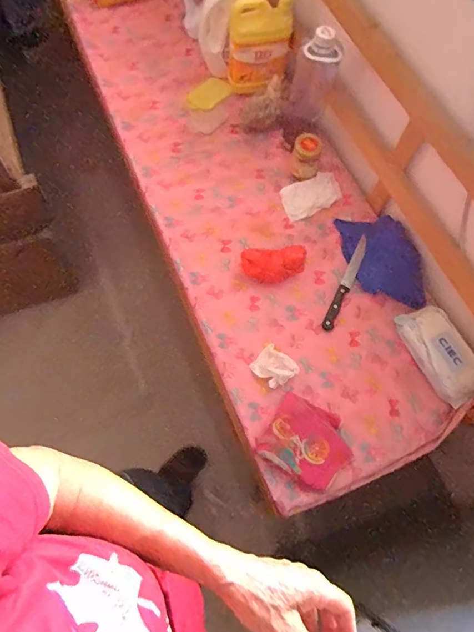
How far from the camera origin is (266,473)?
0.753 metres

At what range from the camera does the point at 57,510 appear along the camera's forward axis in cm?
34.5

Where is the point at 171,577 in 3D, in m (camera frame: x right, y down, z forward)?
(-0.068, 0.269, 0.434)

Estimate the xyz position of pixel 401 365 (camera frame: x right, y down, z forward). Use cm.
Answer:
(33.3, 10.0, 85.2)

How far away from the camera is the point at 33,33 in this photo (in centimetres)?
152.8

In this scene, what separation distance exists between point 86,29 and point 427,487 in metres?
1.507

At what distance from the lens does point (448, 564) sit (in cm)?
81.3

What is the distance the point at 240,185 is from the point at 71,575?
0.890 meters

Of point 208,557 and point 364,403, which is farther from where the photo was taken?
point 364,403

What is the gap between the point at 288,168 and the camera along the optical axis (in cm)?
101.8

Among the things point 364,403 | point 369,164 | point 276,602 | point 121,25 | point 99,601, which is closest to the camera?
point 99,601

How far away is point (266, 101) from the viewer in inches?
41.23

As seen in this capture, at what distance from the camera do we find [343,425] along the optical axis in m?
0.803

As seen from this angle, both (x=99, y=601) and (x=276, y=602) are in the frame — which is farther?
(x=276, y=602)

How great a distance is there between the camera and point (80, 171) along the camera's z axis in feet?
3.306

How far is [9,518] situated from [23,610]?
0.175 ft

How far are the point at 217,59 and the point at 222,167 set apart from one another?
294 millimetres

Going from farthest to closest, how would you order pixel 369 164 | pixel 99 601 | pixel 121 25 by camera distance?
pixel 121 25, pixel 369 164, pixel 99 601

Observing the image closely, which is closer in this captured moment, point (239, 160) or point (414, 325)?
point (414, 325)

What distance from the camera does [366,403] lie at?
2.701 ft

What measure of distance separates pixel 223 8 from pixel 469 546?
4.225ft

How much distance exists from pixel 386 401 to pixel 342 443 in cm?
13.3

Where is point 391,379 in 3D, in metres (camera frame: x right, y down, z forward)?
(0.310, 0.127, 0.844)
